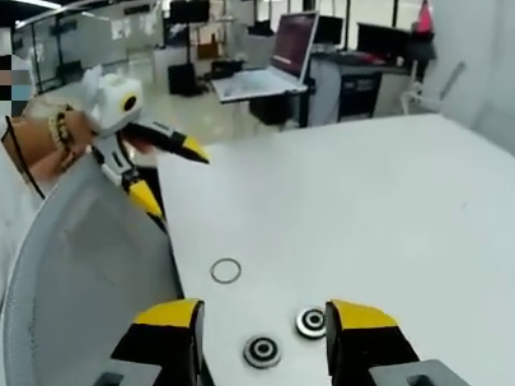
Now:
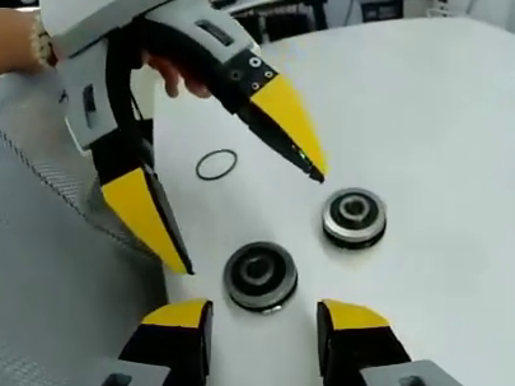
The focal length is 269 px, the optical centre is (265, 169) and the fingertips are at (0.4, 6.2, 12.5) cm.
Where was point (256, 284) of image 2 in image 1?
[263, 355]
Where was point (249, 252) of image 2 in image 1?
[259, 339]
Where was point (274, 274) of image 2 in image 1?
[272, 351]
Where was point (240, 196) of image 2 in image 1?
[247, 299]
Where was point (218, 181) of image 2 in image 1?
[229, 285]
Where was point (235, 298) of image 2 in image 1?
[250, 361]
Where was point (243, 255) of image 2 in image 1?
[256, 340]
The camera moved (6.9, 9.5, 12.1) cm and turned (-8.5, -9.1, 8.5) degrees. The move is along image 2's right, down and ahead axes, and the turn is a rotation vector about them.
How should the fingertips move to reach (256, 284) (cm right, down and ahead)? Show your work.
In image 1: (263, 355)
Lens distortion: too large to triangulate
Estimated depth ≈ 13.4 cm
Right of the camera ≈ -0.5 cm
Down from the camera ≈ 6.1 cm
Offset = (right, down, depth) - fingertips = (-0.5, 6.1, 13.4) - (0.4, 6.2, 12.5) = (-0.9, -0.1, 0.9) cm
Would closing now pinch that exact spot? maybe
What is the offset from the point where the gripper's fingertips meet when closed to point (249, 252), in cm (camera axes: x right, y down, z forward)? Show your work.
In image 1: (259, 339)
Lens distortion: large, but it has little effect on this depth
Corrected for the turn = (259, 339) rotated by (8.5, 9.1, -8.5) degrees = (322, 286)
Disparity in x = 322 - 249 = 73 px
Pixels from centre = 322 - 265 = 57 px
Depth = (focal length × move right - pixels from centre × move ahead) / disparity = (269 × 6.9 - 57 × 12.1) / 73 = (1856.1 - 689.7) / 73 = 1166.4 / 73 = 16.0 cm
Right of the camera ≈ -1.0 cm
Down from the camera ≈ 5.1 cm
Offset = (right, down, depth) - fingertips = (-1.0, 5.1, 16.0) - (0.4, 6.2, 12.5) = (-1.4, -1.1, 3.5) cm
Would closing now pinch that exact spot? no
